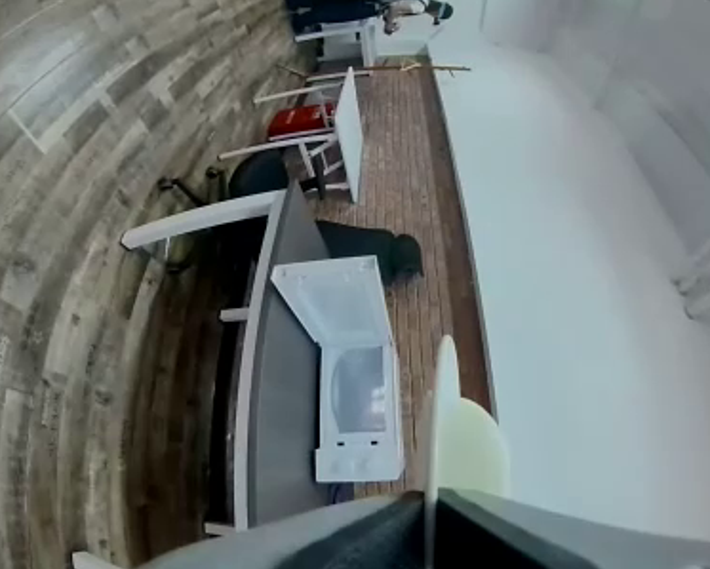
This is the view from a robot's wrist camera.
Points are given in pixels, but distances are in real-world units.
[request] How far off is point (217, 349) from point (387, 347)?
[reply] 3.6 feet
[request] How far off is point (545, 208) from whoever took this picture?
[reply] 5.3 feet
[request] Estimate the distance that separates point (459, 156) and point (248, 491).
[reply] 7.4 feet
